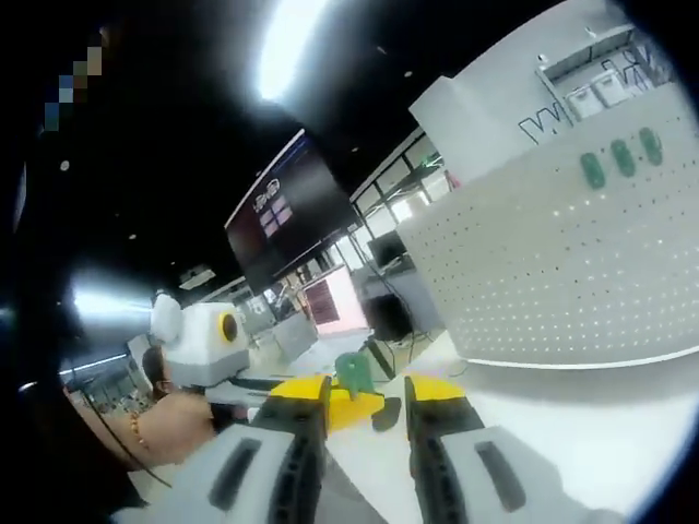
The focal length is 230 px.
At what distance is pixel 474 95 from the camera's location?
75.37 inches

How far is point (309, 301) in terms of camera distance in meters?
0.953

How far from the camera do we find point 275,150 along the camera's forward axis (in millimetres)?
2452

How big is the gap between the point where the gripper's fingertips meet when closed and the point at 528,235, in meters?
0.279

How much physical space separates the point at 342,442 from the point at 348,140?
3455 millimetres

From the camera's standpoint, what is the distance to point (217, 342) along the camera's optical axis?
14.5 cm

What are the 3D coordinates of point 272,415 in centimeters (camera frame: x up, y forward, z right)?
(-5.6, 7.0, -3.5)

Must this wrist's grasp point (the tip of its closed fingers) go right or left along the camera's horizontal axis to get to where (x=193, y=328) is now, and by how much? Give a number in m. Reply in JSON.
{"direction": "left", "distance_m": 0.140}

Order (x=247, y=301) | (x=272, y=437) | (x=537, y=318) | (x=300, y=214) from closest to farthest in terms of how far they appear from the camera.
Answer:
(x=272, y=437) → (x=537, y=318) → (x=300, y=214) → (x=247, y=301)

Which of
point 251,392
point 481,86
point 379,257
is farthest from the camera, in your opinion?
point 379,257

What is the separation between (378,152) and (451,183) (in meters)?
1.780

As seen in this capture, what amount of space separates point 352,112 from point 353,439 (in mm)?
3034

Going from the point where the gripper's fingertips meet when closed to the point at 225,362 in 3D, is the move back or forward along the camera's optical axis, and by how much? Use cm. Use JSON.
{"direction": "forward", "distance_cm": 2.0}

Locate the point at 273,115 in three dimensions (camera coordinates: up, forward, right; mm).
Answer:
(1571, 1858, -932)

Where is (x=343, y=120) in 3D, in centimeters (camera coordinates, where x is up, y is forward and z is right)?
(185.6, 247.4, -26.3)

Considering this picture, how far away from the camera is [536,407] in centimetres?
24.6

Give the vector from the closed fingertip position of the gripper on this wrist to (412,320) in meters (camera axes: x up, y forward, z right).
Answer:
(-0.587, 2.629, 0.577)

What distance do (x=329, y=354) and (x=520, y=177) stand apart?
732 millimetres

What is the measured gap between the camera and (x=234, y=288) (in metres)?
5.985

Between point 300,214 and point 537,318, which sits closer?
point 537,318

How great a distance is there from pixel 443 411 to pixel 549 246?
29.4 centimetres

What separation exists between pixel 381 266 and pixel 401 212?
202.4 cm

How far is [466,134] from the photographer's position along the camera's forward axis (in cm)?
222.1

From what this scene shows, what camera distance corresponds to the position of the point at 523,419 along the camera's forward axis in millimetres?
244

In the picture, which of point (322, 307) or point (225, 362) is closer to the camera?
point (225, 362)

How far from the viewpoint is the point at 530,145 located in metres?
1.781

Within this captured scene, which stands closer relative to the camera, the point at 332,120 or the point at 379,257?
the point at 332,120
